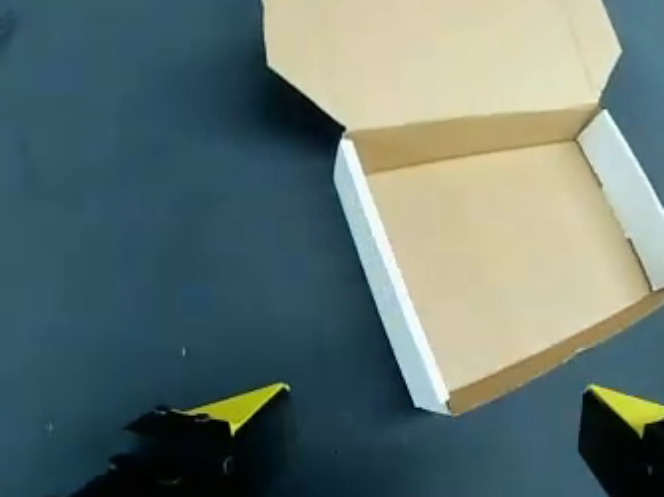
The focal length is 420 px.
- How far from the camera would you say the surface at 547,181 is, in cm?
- It's roughly 25.5 cm from the lens.
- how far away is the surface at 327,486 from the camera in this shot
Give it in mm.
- Maybe 184 mm.
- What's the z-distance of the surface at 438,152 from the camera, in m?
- Around 0.243 m.
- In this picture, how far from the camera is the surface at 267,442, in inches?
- Looks like 3.6 in.
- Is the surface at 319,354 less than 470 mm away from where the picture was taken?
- Yes.
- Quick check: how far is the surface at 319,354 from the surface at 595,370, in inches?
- My estimate is 6.5 in.
